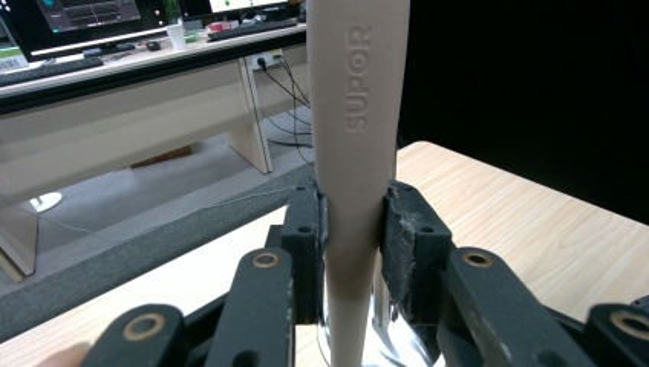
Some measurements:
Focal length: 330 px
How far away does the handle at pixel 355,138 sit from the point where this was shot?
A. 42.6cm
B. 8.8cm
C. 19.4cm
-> B
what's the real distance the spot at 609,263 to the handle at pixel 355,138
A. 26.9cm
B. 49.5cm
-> B
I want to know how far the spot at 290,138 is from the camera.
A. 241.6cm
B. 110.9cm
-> A
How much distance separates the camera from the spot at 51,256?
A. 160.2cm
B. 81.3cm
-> A
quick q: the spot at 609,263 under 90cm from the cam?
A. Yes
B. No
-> A
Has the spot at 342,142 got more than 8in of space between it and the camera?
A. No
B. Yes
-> A
